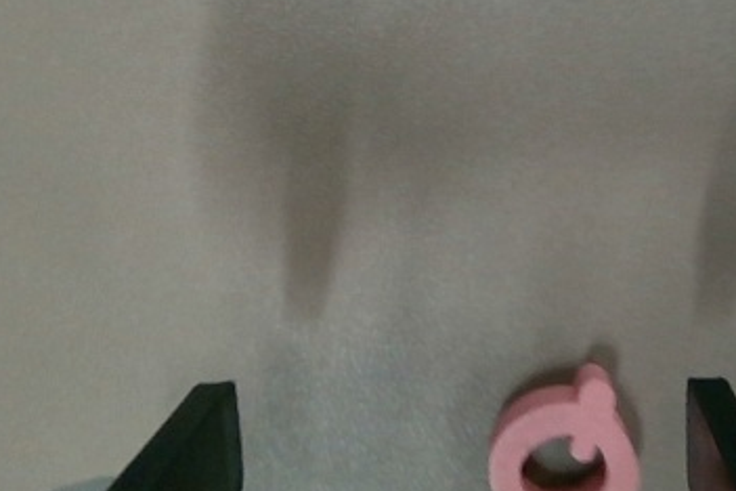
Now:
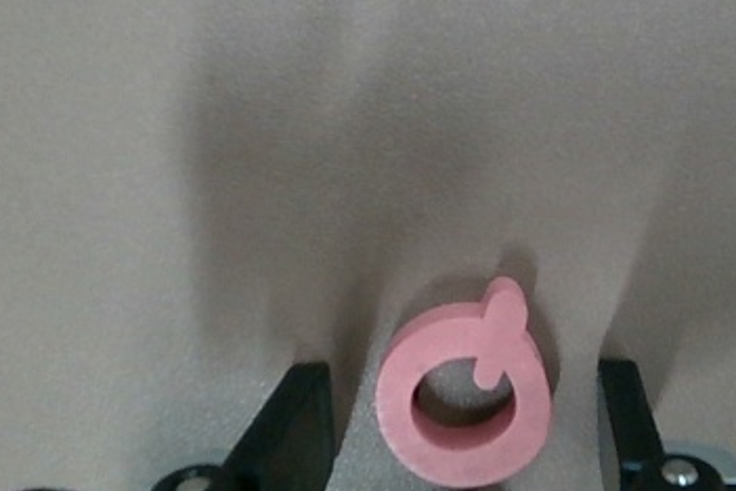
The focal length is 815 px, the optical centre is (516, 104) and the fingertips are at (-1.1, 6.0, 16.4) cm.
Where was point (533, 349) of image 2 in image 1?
[621, 425]
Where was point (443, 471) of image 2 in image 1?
out of view
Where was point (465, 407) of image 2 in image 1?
[562, 473]
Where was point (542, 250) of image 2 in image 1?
[621, 335]
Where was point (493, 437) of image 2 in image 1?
out of view
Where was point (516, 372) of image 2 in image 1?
[607, 445]
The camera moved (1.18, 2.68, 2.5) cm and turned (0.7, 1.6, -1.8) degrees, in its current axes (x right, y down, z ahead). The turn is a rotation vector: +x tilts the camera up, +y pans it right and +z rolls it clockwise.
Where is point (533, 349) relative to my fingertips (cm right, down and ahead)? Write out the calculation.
Match in image 1: (621, 425)
Lens distortion: small
With the camera's turn undone = (621, 425) rotated by (-0.7, -1.6, 1.8) degrees = (588, 438)
Disparity in y = 438 - 349 = 89 px
Pixels from centre = 438 - 104 = 334 px
Depth = (focal length × move down - pixels from centre × move ahead) / disparity = (815 × 2.68 - 334 × 2.5) / 89 = (2184.2 - 835) / 89 = 1349.2 / 89 = 15.2 cm
Right of the camera = (x - centre x) × depth / focal length = (533 - 516) × 15.2 / 815 = 0.3 cm
Down from the camera = (y - centre y) × depth / focal length = (349 - 104) × 15.2 / 815 = 4.6 cm
Offset = (right, down, depth) - fingertips = (0.3, 4.6, 15.2) - (-1.1, 6.0, 16.4) = (1.4, -1.4, -1.2) cm
If I closed now, would that point be between the fingertips? maybe
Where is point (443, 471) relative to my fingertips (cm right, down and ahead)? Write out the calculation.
Match in image 1: out of view, so can't triangulate
Depth ≈ 14.7 cm
Right of the camera = (x - centre x) × depth / focal length = (443 - 516) × 14.7 / 815 = -1.3 cm
Down from the camera = (y - centre y) × depth / focal length = (471 - 104) × 14.7 / 815 = 6.6 cm
Offset = (right, down, depth) - fingertips = (-1.3, 6.6, 14.7) - (-1.1, 6.0, 16.4) = (-0.2, 0.6, -1.7) cm
If I closed now, would that point be between the fingertips? yes
